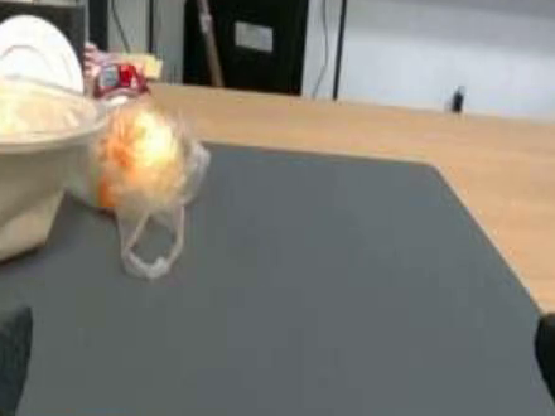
Is the spot at column 13, row 58 less than 100 cm away from where the picture was taken? (yes/no) Answer: Yes
The small bag at column 145, row 173 further away than the spot at column 298, row 76? (yes/no) Answer: No
How much farther than the spot at column 95, row 397 is the spot at column 279, row 295 from the camera in centimetres? Just the number. Answer: 9.7
what is distance of the spot at column 8, row 170 to the camera
(Unit: centimetres) Just the number. Answer: 32.5
Is it more than 50 cm from the camera to the spot at column 329, row 412? (yes/no) Answer: No
depth from camera for the spot at column 96, row 363
(Unit: centimetres) Just the number. Answer: 28.5
